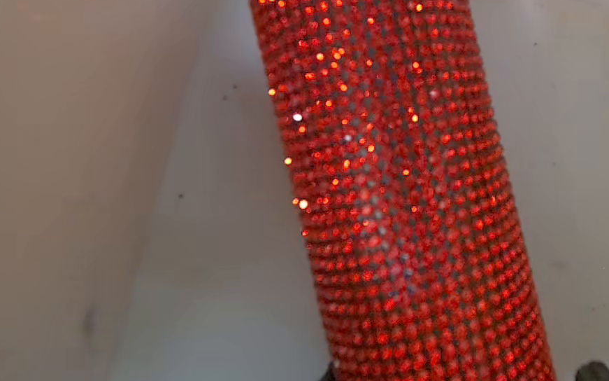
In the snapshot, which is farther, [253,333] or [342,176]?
[253,333]

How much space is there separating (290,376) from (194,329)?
0.078ft

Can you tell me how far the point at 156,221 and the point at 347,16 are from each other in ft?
0.215

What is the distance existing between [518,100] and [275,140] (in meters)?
0.065

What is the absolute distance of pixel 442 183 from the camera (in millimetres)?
72

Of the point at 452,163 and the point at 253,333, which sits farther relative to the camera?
the point at 253,333

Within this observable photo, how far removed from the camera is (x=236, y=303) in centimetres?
12.0

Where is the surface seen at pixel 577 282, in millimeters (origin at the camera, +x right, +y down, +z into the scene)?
(77, 26, 125)

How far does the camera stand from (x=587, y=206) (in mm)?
123

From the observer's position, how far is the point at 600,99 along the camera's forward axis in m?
0.121

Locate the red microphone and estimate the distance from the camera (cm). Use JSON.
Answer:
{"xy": [410, 171], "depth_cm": 7.2}

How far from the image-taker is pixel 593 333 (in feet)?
0.414

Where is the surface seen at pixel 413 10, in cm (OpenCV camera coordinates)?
(1.7, -2.6, 7.0)

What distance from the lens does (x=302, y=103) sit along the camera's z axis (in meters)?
0.079

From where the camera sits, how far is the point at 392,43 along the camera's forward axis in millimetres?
71

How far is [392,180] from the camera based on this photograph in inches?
2.87

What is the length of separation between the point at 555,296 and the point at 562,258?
10mm
